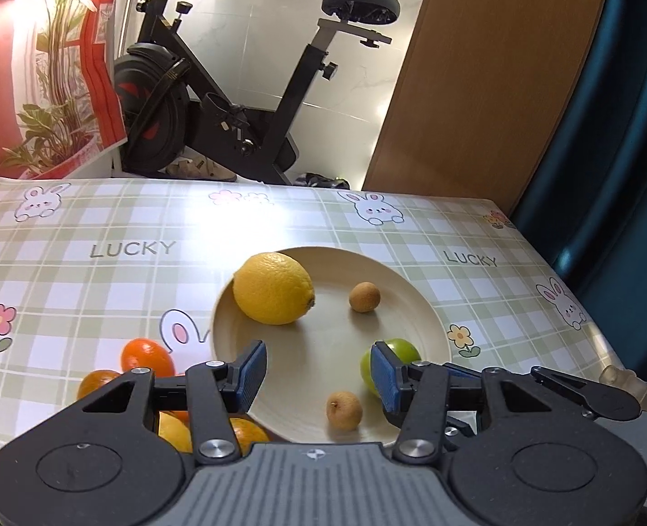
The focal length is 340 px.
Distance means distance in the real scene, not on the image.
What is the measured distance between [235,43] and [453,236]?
1.11 m

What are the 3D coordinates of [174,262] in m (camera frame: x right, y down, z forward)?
(-0.142, -0.001, 0.301)

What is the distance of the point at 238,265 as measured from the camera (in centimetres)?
31.9

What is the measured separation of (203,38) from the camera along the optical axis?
1036mm

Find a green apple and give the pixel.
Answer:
(398,354)

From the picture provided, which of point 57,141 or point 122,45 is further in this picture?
point 122,45

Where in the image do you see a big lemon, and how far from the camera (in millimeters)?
[274,289], 241 millimeters

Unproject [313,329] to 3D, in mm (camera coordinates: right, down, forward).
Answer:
(-8, 55, 278)

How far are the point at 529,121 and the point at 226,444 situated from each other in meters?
0.65

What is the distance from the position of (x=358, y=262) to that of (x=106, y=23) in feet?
3.58

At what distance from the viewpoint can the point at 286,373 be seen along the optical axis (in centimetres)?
24.3

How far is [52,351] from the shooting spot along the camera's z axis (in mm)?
198

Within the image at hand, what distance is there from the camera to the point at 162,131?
1.01 metres

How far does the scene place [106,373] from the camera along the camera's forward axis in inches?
6.76

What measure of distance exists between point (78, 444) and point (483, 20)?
0.65 metres

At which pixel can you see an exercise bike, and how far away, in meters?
[233, 111], 0.754 meters

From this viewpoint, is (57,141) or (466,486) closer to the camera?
(466,486)

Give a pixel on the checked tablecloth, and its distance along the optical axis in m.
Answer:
(96, 280), 0.260 m

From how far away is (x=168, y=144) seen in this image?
1035mm

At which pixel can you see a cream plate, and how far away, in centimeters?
[323,352], 26.3 centimeters

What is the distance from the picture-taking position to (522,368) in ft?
0.97

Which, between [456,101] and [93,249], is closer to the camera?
[93,249]
